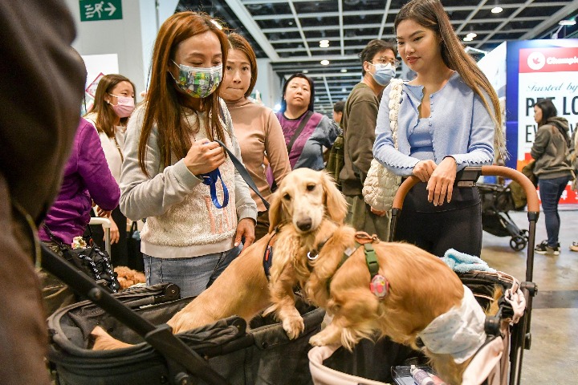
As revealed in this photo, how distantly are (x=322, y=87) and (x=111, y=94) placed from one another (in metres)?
15.6

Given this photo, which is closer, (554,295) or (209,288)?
(209,288)

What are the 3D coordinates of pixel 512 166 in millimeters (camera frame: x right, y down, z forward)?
(4354, -508, 8812)

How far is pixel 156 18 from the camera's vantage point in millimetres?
5211

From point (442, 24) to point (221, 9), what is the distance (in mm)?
7320

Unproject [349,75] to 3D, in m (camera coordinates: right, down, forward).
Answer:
(2.20, -4.25, 16.45)

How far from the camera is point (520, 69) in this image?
344 inches

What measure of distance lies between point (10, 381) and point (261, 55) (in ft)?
42.6

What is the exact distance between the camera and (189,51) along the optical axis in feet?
4.62

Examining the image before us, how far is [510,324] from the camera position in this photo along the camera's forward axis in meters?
1.16

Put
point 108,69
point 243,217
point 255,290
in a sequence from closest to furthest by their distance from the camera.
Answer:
point 255,290 → point 243,217 → point 108,69

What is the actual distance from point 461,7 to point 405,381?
9661 millimetres

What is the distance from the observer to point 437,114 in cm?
161

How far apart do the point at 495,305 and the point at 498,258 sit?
443 cm

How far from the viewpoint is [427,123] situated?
5.34 feet

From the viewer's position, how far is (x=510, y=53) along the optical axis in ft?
28.6

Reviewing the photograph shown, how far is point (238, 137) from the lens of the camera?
214 cm

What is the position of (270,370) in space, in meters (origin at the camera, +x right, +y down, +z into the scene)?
(-0.04, 0.42, 1.05)

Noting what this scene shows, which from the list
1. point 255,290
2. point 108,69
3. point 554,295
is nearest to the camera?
point 255,290

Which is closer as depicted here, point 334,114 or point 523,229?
point 523,229

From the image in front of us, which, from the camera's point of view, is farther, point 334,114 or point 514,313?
point 334,114

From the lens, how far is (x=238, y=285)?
1.35 m

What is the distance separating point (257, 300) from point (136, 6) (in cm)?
444
